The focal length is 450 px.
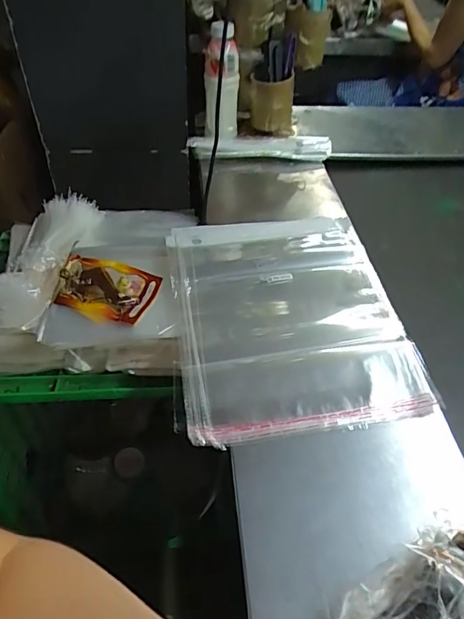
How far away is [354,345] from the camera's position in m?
0.559

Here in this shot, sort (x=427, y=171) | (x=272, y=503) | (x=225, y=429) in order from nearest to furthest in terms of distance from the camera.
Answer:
(x=272, y=503)
(x=225, y=429)
(x=427, y=171)

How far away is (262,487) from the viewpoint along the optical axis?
447 mm

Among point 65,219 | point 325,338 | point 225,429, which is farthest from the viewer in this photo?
point 65,219

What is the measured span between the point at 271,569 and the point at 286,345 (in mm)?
249

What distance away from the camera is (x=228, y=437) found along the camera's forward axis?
48.0cm

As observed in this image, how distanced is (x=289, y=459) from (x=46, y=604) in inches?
10.43

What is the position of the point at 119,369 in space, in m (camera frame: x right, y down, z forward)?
(-0.153, 0.081, 0.616)

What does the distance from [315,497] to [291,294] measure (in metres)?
0.270

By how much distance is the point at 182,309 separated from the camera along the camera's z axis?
2.027 ft

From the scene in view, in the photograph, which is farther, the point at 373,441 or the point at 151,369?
the point at 151,369

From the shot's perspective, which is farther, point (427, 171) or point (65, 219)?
point (427, 171)

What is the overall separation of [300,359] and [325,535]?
7.83 inches

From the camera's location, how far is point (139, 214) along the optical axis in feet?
2.679

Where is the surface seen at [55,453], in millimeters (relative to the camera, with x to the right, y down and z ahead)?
(-398, 325, 1025)

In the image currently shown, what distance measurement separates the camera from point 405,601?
34.6 centimetres

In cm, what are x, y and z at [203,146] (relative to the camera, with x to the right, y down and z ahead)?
(-5.4, -30.9, 86.3)

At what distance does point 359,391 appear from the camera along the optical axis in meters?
0.516

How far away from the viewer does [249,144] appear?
2.894ft

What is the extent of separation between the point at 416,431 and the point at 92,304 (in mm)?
439

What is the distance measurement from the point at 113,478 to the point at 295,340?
0.643 m

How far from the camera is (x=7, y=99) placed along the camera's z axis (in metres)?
1.849

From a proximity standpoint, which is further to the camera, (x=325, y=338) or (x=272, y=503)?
(x=325, y=338)
